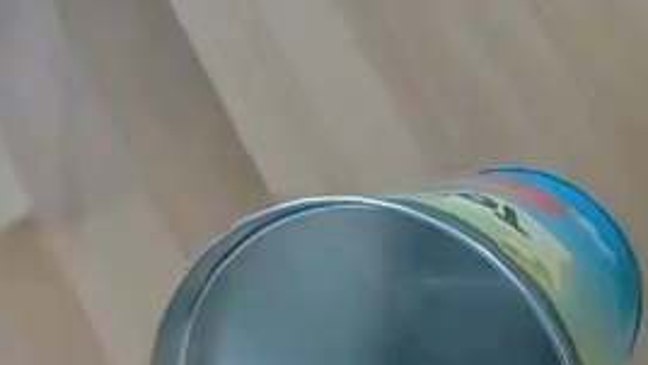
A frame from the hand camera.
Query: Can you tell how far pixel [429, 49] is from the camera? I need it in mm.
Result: 283 mm
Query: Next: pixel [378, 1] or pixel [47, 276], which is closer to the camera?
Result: pixel [378, 1]
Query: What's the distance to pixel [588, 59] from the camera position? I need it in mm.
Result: 263 mm
